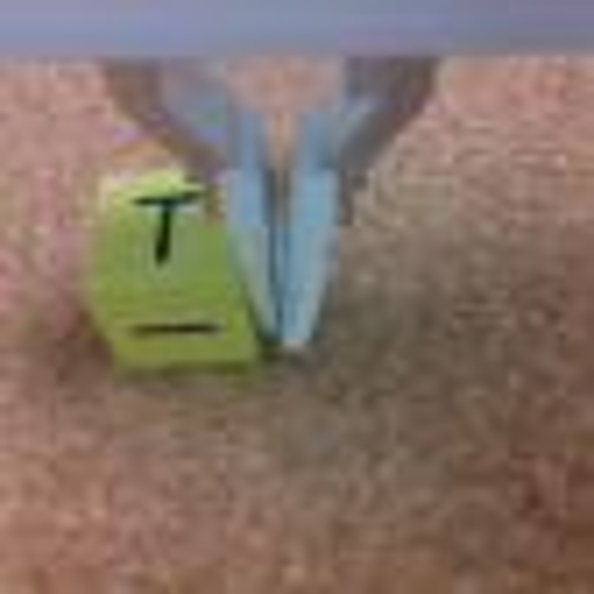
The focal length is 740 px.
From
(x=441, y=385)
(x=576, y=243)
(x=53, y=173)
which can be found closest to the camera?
(x=441, y=385)

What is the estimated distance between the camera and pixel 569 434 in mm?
173

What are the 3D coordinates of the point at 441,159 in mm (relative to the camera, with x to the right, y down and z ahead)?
(42, -43, 228)

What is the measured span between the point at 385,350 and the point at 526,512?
5.1 cm

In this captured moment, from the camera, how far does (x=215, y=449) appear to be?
174mm

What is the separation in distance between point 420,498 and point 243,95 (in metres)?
0.148

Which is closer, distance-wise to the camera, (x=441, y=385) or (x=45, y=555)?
(x=45, y=555)

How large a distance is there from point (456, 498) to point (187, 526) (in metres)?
0.059

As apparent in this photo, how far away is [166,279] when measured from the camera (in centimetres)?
17.3

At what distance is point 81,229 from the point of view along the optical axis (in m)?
0.215

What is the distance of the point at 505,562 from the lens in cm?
15.7

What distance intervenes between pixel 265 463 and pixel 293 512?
1.3 centimetres

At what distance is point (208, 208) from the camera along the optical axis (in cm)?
14.7

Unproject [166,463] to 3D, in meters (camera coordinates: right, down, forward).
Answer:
(-0.032, 0.038, 0.172)

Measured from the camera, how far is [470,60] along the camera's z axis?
0.256m

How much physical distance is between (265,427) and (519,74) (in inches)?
6.01

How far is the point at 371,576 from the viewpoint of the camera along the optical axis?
15.6 centimetres

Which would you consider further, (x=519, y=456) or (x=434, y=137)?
(x=434, y=137)

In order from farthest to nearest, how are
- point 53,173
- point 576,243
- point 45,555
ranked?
point 53,173 > point 576,243 > point 45,555

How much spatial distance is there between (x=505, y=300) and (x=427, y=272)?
22mm

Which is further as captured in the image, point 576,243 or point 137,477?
point 576,243

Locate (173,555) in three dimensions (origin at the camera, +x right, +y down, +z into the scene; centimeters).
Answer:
(-2.8, 5.5, 16.0)

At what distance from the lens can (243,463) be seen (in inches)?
6.74
